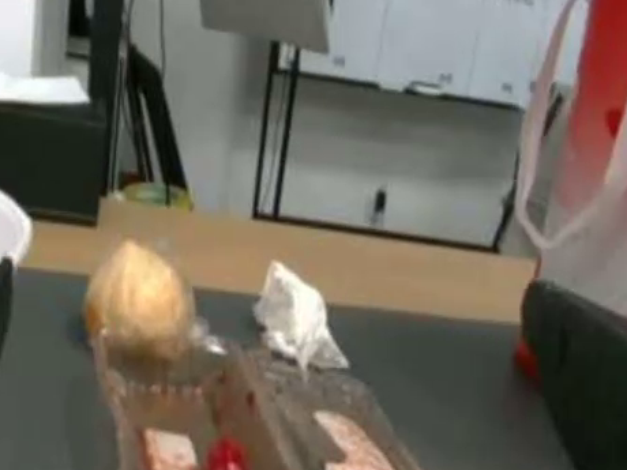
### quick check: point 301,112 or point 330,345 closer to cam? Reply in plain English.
Looks like point 330,345.

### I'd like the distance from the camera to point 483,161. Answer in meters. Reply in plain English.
About 3.92 m.

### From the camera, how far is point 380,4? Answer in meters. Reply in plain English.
Depth: 3.35 m.

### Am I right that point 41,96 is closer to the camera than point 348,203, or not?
Yep.

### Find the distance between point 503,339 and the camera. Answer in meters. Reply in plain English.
I'd estimate 0.67 m.

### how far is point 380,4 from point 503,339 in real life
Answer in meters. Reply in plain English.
I get 2.83 m.

